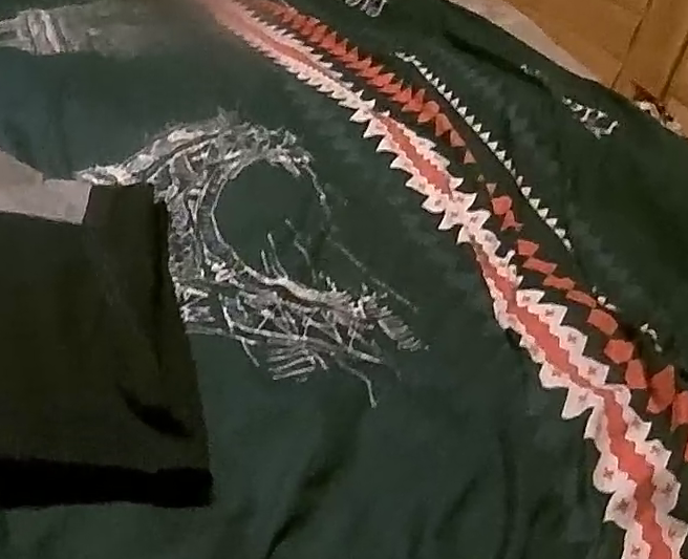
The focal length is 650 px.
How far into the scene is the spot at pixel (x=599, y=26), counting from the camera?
About 41.8 in from the camera.
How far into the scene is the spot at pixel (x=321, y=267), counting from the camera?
About 19.4 in from the camera.
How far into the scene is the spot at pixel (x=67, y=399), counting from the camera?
About 12.3 in from the camera.
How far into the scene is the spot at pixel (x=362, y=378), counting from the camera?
About 16.1 in from the camera.
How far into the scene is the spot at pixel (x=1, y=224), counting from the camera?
About 15.4 in from the camera.
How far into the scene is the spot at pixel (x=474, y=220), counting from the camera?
About 23.9 in from the camera.
